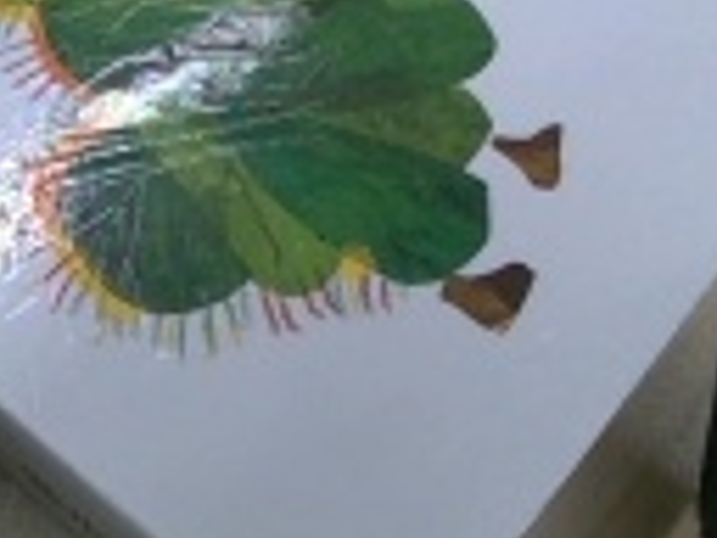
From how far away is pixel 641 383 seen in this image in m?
0.101

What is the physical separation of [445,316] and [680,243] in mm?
20

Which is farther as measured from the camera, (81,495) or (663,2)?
(663,2)

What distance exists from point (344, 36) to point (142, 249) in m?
0.028

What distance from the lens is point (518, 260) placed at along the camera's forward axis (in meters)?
0.098

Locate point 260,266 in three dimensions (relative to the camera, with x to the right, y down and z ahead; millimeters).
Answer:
(-8, 0, 94)

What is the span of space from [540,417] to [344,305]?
1.7 cm

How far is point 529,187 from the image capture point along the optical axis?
0.102 meters

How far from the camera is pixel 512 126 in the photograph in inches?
4.12

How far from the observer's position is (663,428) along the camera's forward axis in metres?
0.100

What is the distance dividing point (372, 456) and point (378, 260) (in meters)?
0.016

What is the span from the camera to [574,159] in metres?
0.104

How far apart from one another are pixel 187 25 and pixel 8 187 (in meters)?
0.022

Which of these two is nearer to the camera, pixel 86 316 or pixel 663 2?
pixel 86 316

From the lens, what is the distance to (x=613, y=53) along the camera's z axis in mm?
110

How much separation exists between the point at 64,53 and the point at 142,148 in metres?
0.011

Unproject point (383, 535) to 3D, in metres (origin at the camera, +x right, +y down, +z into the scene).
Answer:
(0.001, 0.018, 0.085)

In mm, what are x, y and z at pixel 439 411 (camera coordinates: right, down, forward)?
(6, 10, 91)

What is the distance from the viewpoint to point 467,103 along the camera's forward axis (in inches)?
4.12

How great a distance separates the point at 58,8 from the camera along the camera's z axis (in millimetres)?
102
